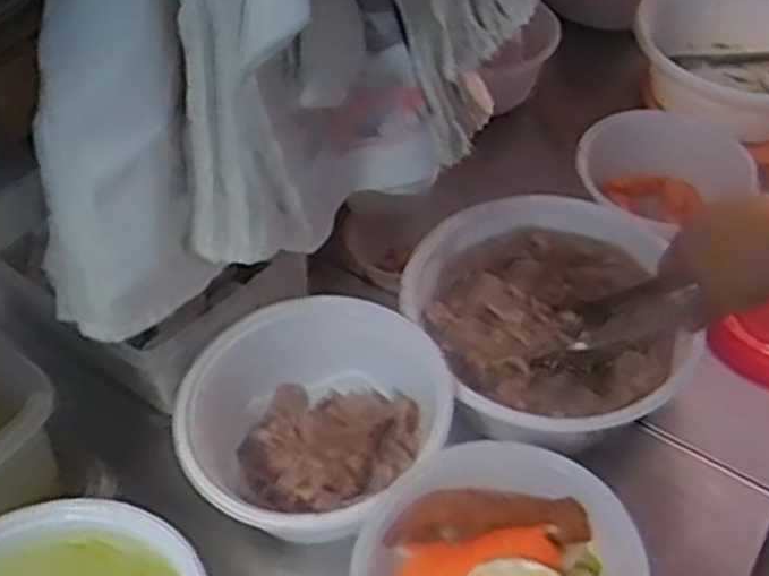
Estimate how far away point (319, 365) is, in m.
0.60
